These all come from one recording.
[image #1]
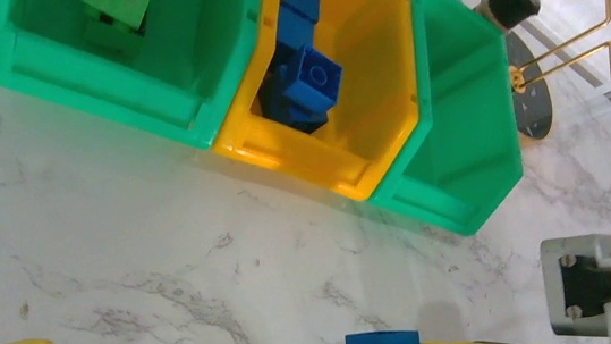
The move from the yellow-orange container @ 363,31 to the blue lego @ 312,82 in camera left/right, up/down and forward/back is 46 mm left, 64 mm down and 71 mm back.
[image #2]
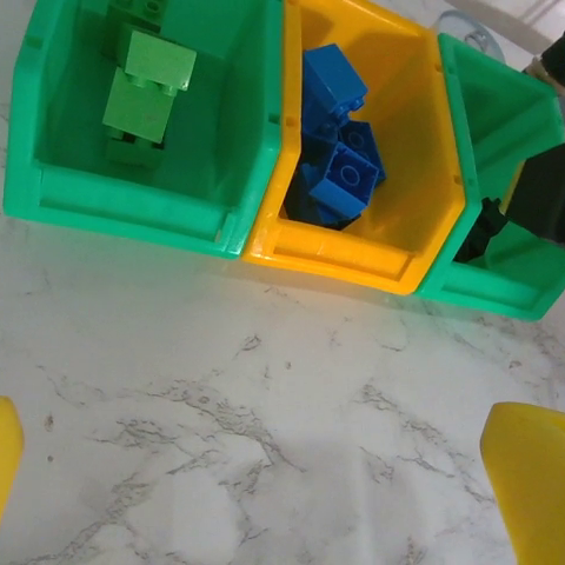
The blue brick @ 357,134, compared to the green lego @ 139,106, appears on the right side in the image.
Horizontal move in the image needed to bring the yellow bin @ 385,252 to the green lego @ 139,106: left.
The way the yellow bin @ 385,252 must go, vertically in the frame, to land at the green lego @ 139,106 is up.
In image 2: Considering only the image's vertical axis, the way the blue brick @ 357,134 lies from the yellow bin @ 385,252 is up.
